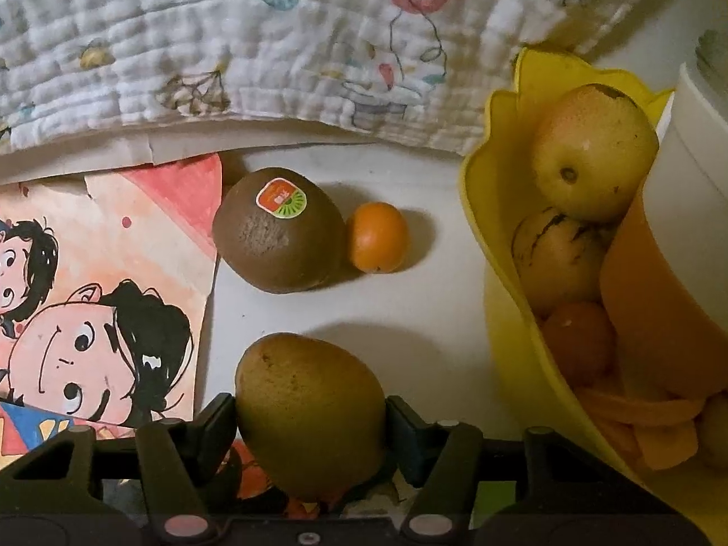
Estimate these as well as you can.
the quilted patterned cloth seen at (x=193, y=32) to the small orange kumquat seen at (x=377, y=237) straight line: 12 cm
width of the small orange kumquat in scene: 3 cm
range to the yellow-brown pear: 12 cm
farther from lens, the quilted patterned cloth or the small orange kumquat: The small orange kumquat
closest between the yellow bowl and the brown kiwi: The yellow bowl
